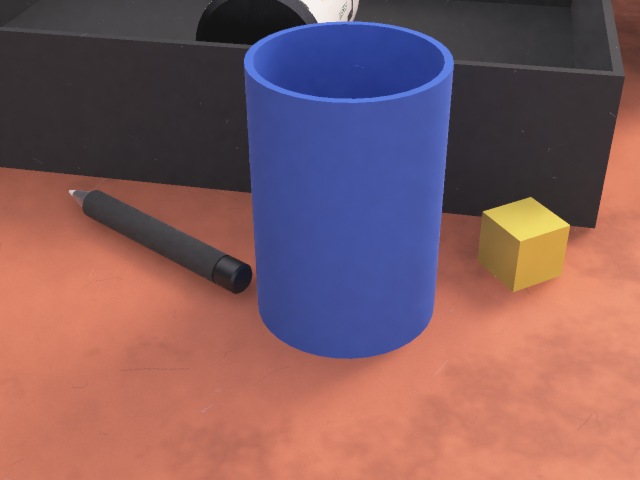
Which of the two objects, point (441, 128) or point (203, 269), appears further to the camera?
point (203, 269)

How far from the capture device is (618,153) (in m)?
0.469

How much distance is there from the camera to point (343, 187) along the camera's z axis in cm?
29.4

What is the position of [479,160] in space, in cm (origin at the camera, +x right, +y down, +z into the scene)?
(7.2, -3.6, 40.2)

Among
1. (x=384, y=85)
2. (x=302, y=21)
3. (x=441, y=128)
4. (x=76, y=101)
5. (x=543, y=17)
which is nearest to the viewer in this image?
(x=441, y=128)

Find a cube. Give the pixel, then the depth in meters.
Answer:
[522, 243], 0.356 meters

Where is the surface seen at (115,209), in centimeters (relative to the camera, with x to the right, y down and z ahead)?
(-9.2, -1.4, 40.2)

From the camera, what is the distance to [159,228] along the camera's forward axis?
38.7 centimetres

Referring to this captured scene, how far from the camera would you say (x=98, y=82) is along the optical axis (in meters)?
0.421

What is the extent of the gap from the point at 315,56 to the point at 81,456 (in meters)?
0.168

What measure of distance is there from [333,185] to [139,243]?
0.440 ft

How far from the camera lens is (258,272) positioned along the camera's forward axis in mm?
344

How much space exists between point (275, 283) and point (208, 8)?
0.675ft

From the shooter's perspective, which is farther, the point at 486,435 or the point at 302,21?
the point at 302,21

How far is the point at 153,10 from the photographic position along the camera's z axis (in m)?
0.649

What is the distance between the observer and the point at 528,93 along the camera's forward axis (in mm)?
380

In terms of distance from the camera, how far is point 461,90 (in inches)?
15.18

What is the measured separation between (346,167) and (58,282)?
15.4cm
